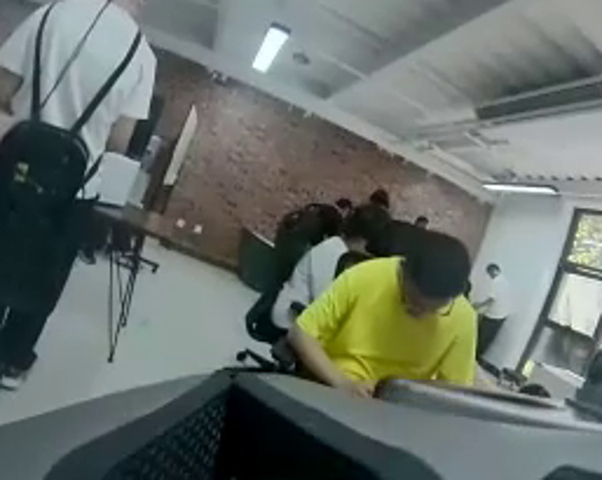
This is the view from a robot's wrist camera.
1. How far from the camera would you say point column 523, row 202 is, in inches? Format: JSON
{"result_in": 205.9}
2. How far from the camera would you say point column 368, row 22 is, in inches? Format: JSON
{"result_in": 113.2}
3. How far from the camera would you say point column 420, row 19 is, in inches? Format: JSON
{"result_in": 101.9}
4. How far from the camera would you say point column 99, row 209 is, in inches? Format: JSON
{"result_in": 58.1}
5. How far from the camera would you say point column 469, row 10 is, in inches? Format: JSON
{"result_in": 83.5}
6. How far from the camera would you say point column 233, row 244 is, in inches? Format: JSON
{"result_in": 185.2}
